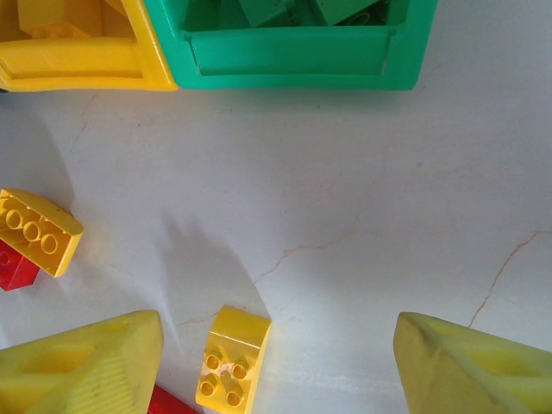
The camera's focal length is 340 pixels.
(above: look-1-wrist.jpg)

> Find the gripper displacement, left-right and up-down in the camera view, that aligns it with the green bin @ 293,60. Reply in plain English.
In its own frame, the gripper should go toward the green bin @ 293,60 by 0.7 centimetres to the right and 6.3 centimetres up.
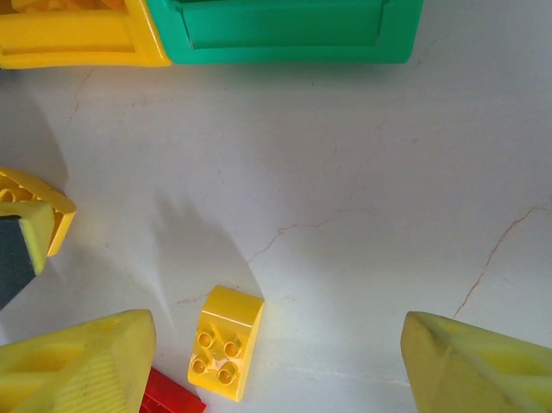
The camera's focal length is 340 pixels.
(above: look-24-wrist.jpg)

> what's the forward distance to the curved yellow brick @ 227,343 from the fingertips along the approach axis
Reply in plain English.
The approach-axis offset between the TCP and the curved yellow brick @ 227,343 is 6.1 centimetres.
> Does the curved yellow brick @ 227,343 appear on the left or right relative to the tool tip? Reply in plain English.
In the photo, the curved yellow brick @ 227,343 is found to the left of the gripper.
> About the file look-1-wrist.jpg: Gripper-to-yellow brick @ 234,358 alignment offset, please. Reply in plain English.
To aim the arm at the yellow brick @ 234,358, jog it 2.4 centimetres to the left and 8.8 centimetres down.
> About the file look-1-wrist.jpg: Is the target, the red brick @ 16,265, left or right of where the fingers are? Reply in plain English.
With respect to the fingers, the red brick @ 16,265 is located on the left.
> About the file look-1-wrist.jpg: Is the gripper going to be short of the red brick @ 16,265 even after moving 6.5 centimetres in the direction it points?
Yes.
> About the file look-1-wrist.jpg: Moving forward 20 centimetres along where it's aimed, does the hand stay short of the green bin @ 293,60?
No.
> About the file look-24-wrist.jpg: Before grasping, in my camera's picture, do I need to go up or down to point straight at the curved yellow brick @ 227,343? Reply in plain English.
The gripper, to aim squarely at the curved yellow brick @ 227,343, must move in the image down.
